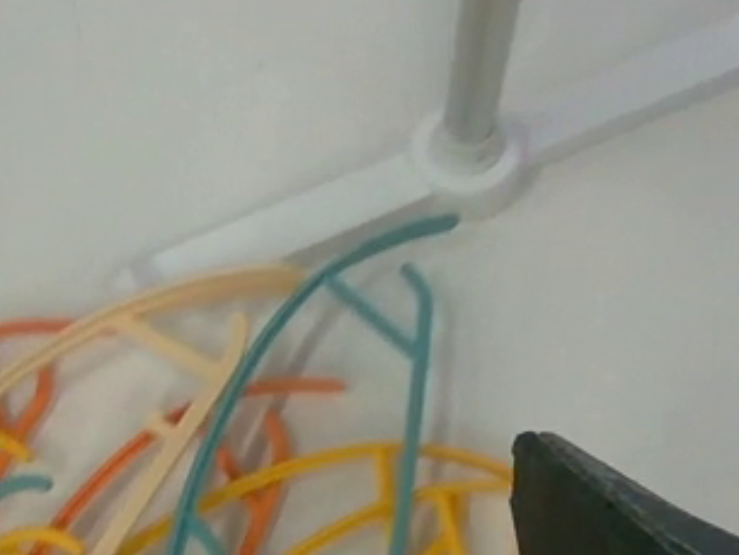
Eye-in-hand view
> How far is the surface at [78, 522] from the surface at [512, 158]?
0.271m
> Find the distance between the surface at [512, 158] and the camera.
0.527m
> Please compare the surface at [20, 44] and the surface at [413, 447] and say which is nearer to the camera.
The surface at [413, 447]
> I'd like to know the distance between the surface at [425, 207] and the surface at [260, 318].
0.099m
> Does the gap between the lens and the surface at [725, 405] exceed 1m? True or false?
False
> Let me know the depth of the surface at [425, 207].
0.531m
